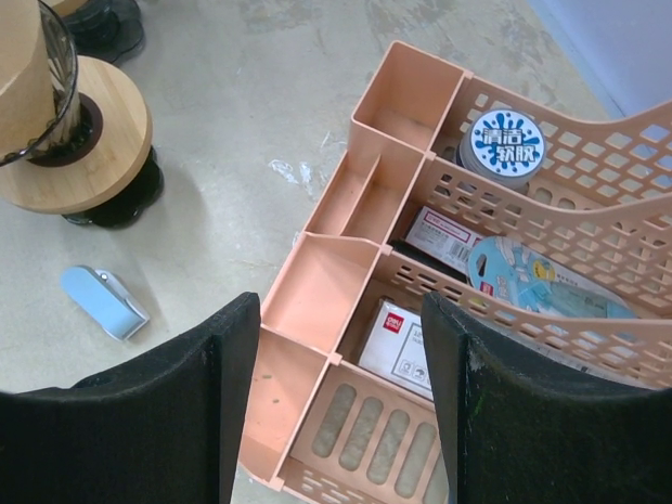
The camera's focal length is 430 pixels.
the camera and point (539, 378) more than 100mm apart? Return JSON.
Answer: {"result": false}
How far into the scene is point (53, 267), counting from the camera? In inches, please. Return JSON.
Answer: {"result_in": 14.4}
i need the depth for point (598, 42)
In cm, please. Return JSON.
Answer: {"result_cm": 44.3}
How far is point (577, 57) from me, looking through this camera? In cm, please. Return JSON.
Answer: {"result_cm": 45.0}
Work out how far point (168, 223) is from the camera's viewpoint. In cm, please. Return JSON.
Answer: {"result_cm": 38.0}
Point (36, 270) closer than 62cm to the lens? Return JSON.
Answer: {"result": true}
